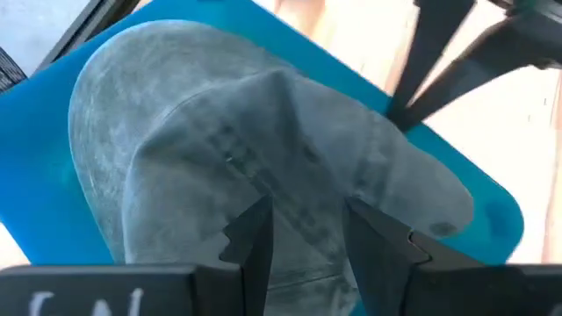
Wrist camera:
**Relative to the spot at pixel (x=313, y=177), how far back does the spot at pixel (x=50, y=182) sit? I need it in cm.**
4.4 cm

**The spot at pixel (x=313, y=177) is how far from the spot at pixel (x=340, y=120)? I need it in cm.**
3.4 cm

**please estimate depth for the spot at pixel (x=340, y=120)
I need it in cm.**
15.2 cm

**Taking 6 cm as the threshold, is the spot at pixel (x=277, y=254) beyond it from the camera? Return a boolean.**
True

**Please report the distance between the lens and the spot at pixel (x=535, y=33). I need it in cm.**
10.9 cm

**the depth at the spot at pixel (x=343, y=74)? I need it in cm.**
20.5 cm

